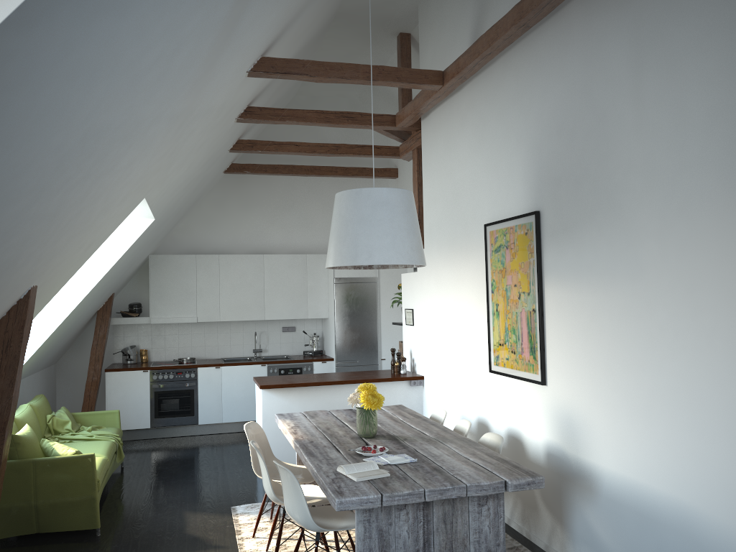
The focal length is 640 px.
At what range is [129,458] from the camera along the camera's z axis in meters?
7.14

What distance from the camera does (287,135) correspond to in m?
9.41

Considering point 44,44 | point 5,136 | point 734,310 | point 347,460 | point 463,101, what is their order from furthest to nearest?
point 463,101 > point 347,460 > point 734,310 > point 5,136 > point 44,44

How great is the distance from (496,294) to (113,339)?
231 inches

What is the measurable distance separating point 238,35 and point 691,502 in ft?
11.6

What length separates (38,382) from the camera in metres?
7.50

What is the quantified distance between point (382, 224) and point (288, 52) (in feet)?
8.76

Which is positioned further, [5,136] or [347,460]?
[347,460]

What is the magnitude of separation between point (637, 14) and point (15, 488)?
5.13 meters

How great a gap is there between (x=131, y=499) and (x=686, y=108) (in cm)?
526

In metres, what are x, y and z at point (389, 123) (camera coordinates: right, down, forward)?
(0.23, -1.56, 6.56)

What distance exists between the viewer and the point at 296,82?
27.3ft

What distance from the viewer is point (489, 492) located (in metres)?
3.28

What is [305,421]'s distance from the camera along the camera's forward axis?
16.4ft

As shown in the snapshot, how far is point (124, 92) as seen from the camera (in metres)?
2.84

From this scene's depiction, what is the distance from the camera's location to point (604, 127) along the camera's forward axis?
3661mm

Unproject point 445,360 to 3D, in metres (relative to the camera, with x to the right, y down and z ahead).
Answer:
(0.73, 0.80, 6.01)

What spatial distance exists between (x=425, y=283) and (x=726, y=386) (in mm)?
3833

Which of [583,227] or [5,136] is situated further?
[583,227]

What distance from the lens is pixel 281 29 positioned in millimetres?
4835

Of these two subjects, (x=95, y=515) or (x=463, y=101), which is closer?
(x=95, y=515)

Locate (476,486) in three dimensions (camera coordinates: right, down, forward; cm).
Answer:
(55, 108, 326)

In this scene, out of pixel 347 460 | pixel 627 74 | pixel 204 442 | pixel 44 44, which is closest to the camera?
pixel 44 44
